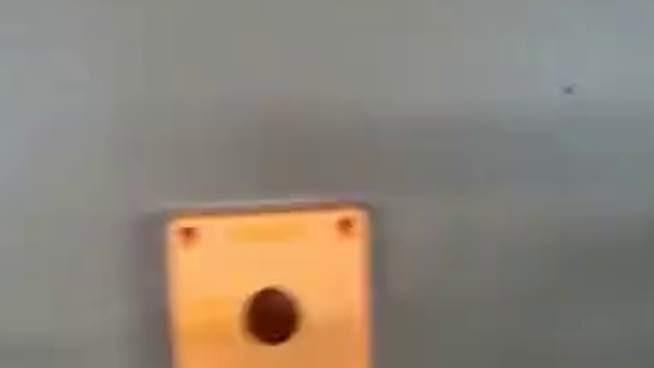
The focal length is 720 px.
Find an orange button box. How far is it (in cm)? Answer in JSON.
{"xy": [268, 315], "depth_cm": 26.5}
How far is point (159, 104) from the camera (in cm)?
27.9
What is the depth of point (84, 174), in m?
0.282
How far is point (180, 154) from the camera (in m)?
0.282
